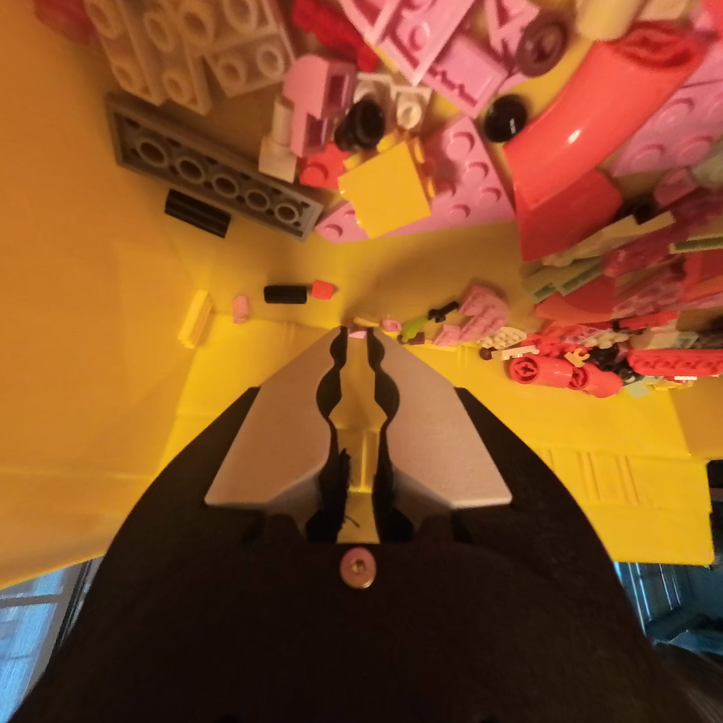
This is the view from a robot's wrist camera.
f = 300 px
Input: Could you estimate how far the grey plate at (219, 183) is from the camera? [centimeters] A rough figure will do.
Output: Its depth is about 8 centimeters.
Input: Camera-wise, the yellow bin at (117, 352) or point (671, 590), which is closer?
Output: That's the yellow bin at (117, 352).
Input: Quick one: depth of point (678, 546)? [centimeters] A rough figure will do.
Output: Roughly 15 centimeters.
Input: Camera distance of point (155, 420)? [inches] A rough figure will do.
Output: Roughly 5 inches.
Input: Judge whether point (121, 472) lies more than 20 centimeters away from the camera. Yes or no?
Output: No
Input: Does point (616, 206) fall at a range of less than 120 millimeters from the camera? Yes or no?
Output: Yes
